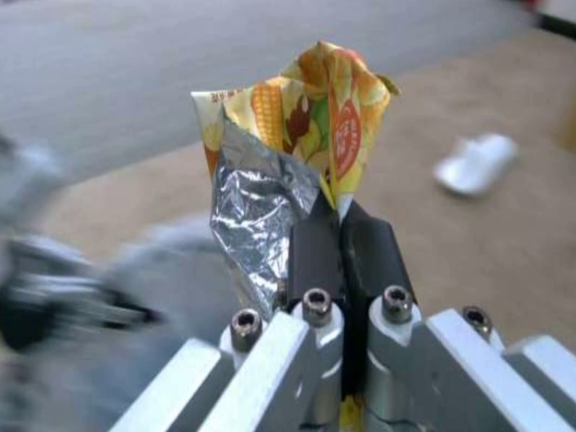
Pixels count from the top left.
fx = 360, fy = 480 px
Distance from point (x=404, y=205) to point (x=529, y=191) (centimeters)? approximately 31 centimeters
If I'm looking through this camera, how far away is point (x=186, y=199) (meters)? approximately 0.94 meters
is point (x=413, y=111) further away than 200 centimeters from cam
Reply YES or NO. NO
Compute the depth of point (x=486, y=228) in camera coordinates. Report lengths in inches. approximately 30 inches
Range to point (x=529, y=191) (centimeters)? approximately 82 centimeters
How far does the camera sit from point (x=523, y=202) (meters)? approximately 0.80 meters
